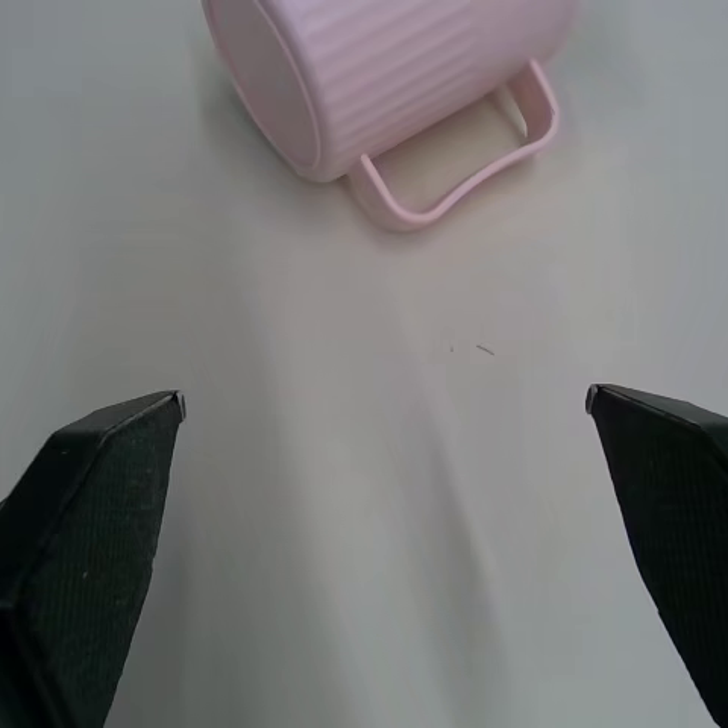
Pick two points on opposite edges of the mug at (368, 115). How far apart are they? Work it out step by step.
Actual span: about 10.7 cm
Edges: (252, 115), (558, 115)
Apparent span = 558 - 252 = 306 px
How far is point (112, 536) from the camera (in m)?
0.07
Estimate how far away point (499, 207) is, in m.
0.22
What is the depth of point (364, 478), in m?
0.18
